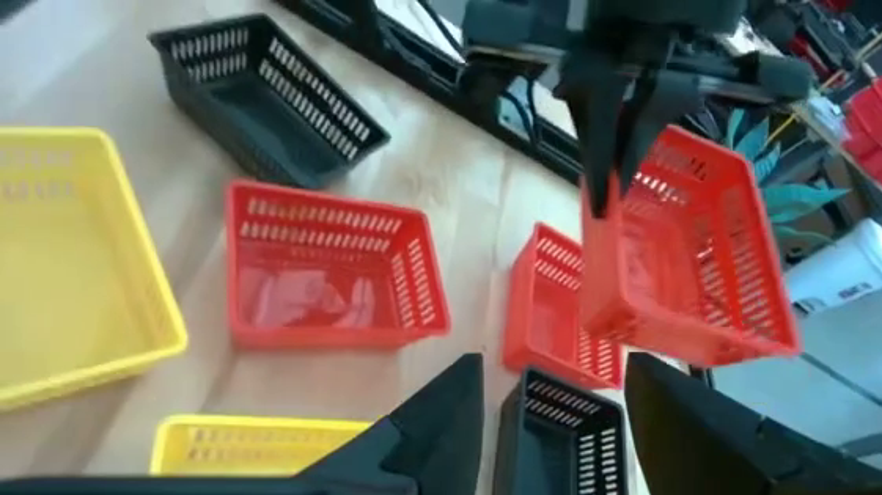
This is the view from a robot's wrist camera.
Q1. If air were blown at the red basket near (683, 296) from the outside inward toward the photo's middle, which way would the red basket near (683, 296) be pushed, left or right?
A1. left

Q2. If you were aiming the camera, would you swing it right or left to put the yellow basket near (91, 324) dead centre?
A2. left

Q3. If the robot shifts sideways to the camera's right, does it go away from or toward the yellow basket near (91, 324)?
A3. away from

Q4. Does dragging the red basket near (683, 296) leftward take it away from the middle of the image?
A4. no

